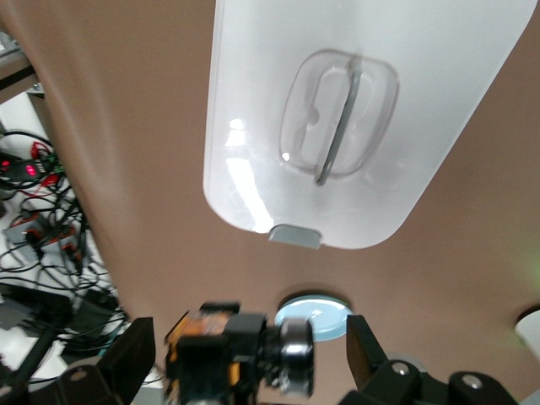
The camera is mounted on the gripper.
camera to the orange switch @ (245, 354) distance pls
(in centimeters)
20.7 cm
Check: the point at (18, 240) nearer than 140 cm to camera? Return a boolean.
true
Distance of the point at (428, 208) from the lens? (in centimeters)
55.7 cm
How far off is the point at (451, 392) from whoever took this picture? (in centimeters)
9.6 cm
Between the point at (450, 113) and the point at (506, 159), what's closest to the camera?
the point at (450, 113)
